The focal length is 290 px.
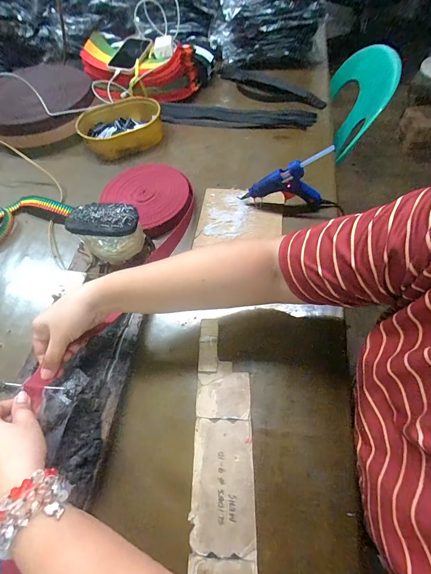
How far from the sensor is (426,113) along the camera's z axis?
1560mm

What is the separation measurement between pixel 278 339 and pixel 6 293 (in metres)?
0.463

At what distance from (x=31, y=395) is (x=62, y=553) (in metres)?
0.162

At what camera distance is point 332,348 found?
0.422 metres

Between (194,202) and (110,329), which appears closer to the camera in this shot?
(110,329)

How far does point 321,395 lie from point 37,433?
0.333 m

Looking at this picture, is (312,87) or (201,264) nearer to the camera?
(201,264)

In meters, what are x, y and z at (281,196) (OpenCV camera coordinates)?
(0.126, -0.175, 0.564)

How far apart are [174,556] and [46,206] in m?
0.584

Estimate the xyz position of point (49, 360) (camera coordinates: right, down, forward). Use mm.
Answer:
(-193, 86, 341)

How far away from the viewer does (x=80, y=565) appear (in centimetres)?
21.0

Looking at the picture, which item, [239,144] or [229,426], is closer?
[229,426]

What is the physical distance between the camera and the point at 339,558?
313 millimetres

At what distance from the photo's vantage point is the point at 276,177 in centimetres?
51.1

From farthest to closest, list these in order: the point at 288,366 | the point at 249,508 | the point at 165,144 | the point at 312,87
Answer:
the point at 312,87 > the point at 165,144 > the point at 288,366 > the point at 249,508

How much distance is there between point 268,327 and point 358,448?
195mm

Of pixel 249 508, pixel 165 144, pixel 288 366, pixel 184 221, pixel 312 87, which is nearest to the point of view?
pixel 249 508

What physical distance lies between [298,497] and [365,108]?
105.2cm

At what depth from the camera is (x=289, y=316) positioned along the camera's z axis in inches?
17.89

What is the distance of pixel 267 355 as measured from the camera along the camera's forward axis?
43.2 centimetres

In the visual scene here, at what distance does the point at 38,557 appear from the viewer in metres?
0.209

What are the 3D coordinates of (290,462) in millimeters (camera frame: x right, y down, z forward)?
(92, 217, 361)

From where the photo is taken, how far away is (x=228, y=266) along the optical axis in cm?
34.6
